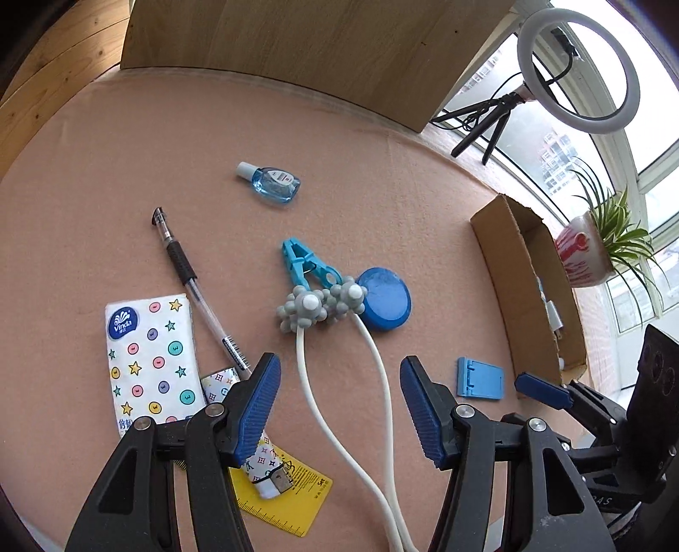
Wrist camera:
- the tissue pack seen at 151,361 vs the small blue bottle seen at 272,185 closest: tissue pack
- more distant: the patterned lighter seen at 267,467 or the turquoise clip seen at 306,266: turquoise clip
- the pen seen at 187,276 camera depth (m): 0.14
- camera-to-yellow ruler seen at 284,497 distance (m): 0.12
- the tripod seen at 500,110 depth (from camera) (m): 0.33
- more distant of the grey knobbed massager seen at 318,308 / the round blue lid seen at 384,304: round blue lid
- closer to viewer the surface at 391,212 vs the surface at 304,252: surface at 304,252
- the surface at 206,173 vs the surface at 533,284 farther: surface at 533,284
